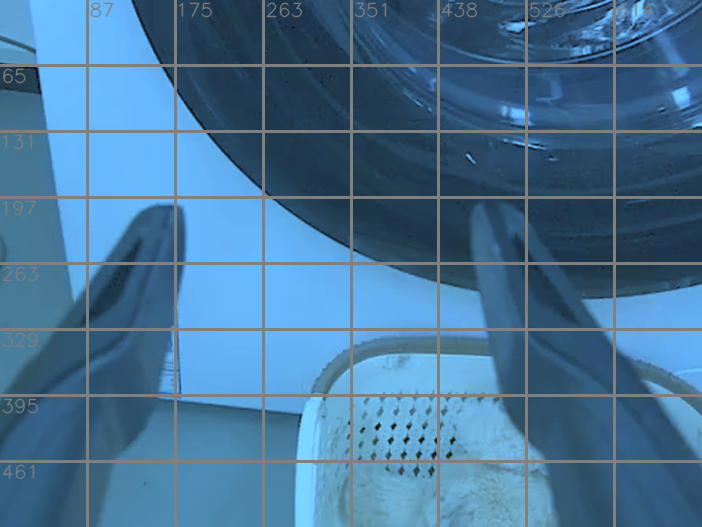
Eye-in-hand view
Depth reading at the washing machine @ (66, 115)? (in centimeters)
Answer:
45.4 cm
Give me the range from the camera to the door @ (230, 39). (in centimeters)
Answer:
38.2 cm
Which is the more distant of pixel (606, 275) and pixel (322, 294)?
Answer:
pixel (322, 294)
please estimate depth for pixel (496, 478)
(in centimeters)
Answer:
52.2 cm
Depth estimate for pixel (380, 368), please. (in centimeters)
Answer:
55.4 cm
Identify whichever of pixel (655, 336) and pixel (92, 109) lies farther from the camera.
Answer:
pixel (655, 336)
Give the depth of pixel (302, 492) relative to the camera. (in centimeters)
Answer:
43.1 cm
